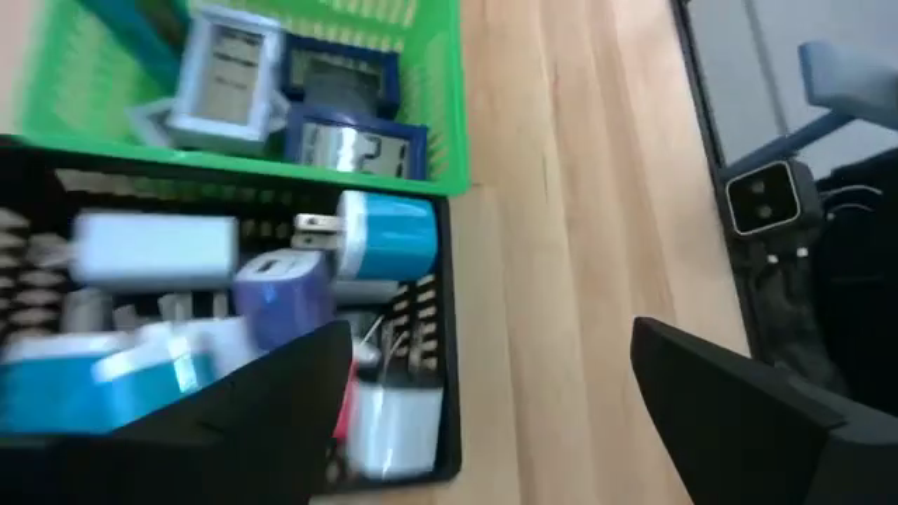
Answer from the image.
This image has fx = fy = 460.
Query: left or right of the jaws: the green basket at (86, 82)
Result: left
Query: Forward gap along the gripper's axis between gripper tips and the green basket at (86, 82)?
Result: 7.8 centimetres
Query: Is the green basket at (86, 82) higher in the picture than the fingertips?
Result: yes
